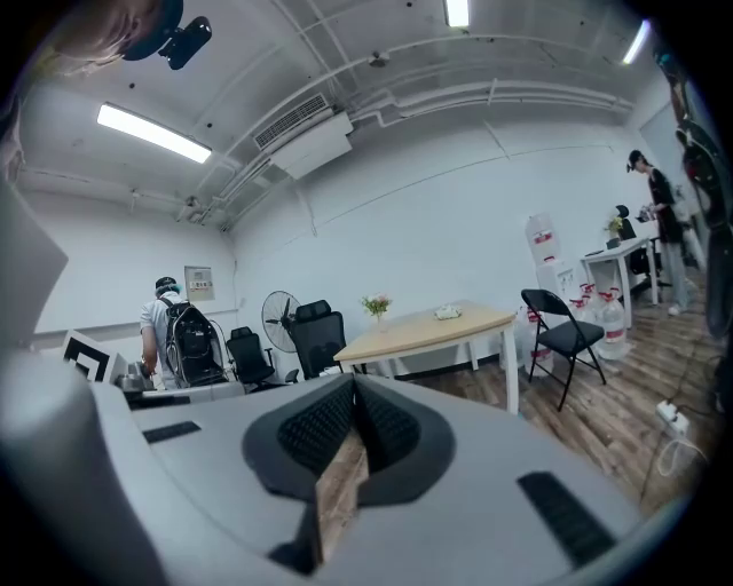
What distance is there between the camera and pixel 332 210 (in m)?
2.101

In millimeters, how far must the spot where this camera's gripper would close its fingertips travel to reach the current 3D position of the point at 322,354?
1556

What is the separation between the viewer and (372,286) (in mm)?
1930

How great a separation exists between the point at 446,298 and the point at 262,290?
2.601 meters

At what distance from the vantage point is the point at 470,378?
1392mm

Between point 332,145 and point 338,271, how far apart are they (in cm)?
153.2

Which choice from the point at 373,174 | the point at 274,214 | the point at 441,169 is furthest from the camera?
the point at 274,214

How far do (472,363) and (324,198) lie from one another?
8.711 feet

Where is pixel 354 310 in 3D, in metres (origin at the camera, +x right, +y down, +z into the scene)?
(-0.061, 0.217, 2.017)

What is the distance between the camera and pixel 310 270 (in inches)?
87.49

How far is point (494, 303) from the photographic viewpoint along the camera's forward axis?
1474 mm

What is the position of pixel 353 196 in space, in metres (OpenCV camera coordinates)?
(-0.078, -1.208, 2.000)

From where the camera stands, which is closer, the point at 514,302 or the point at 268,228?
the point at 514,302

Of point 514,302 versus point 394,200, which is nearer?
point 514,302

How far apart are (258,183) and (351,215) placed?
1.629 m

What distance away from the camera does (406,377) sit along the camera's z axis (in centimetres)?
177.6

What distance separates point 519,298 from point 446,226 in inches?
41.92

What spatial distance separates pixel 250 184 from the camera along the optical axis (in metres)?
2.224

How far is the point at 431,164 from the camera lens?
165.0 cm

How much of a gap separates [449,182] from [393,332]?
172.8cm

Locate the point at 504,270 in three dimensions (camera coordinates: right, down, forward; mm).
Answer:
(1456, -218, 1428)

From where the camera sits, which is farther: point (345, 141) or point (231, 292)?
point (231, 292)

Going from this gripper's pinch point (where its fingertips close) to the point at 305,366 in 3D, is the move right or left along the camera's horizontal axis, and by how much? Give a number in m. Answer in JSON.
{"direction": "left", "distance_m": 0.491}

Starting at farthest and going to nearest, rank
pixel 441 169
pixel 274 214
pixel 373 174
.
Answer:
pixel 274 214
pixel 373 174
pixel 441 169

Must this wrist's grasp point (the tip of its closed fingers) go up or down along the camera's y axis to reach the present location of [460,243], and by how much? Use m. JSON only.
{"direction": "up", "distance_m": 0.558}

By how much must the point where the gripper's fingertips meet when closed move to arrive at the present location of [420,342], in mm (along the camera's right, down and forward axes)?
(313, 199, 708)

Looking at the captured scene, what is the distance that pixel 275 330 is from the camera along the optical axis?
2.036 metres
